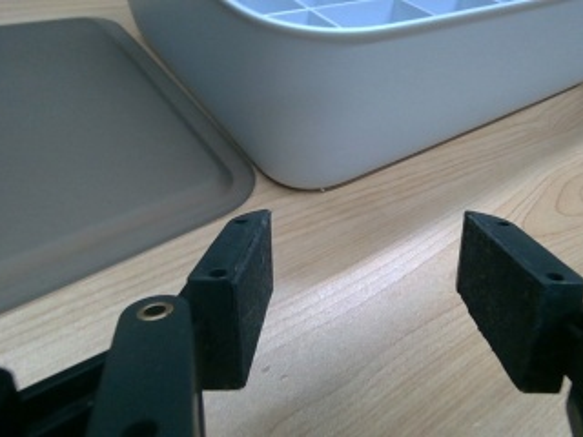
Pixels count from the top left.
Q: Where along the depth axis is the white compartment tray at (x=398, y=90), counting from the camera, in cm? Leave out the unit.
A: 16.3
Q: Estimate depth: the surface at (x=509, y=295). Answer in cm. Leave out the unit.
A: 7.4
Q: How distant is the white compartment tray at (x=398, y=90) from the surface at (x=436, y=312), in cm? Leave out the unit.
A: 9.2
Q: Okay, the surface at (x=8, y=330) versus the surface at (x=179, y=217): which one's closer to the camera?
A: surface at (x=8, y=330)
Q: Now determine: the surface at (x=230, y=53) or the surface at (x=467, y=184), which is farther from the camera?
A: surface at (x=467, y=184)
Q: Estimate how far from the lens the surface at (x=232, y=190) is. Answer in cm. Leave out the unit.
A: 18.8
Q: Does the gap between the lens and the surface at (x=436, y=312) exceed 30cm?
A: no
